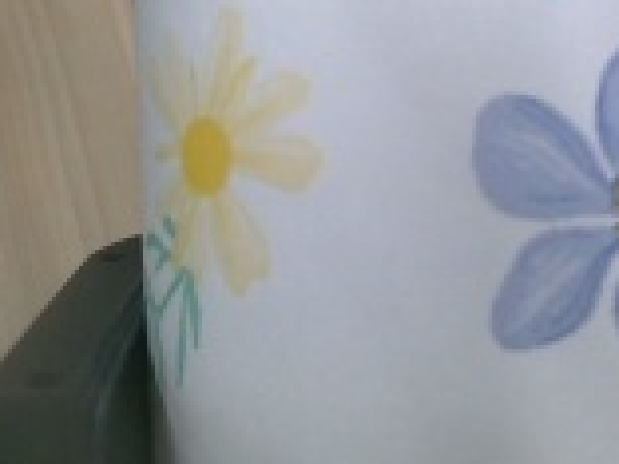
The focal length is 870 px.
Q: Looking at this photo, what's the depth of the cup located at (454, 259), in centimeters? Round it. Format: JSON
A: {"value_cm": 5}
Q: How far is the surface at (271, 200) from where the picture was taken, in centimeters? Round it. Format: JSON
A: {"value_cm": 6}
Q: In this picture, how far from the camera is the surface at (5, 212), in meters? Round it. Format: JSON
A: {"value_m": 0.23}
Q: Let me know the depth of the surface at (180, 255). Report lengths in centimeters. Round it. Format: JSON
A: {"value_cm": 6}
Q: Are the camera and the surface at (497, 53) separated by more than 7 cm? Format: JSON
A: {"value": false}
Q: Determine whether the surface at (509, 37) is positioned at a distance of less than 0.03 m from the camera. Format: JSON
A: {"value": false}
